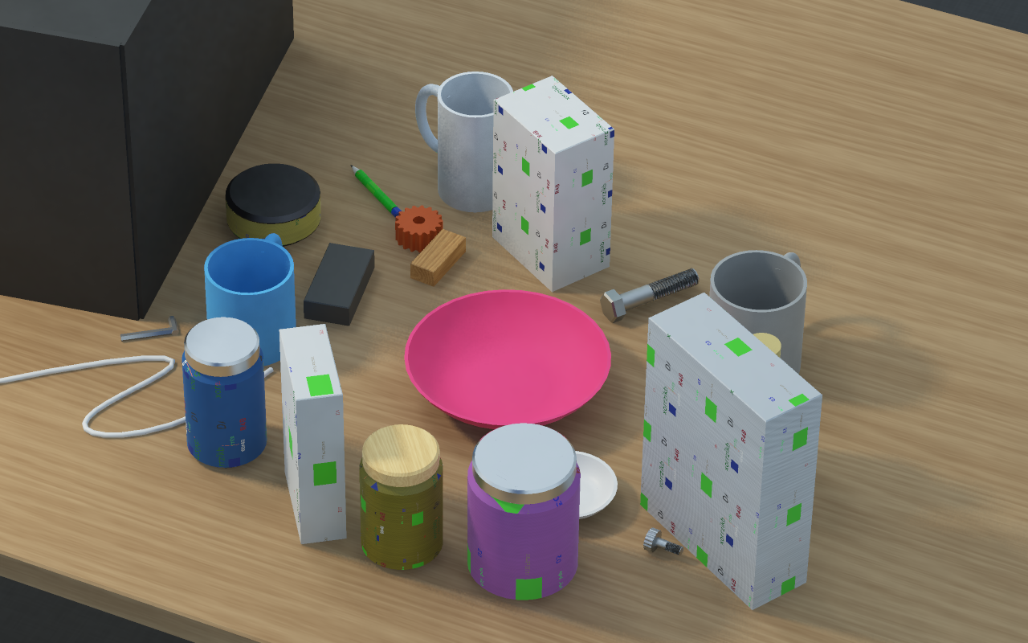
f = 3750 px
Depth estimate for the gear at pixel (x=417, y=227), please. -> 3.34 m
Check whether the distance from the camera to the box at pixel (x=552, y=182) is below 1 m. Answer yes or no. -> no
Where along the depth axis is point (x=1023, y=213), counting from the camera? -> 3.40 m
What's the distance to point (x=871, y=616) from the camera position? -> 3.01 m
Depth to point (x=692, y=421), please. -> 2.97 m
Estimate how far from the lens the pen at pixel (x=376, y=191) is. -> 3.40 m
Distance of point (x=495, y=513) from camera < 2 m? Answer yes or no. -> no
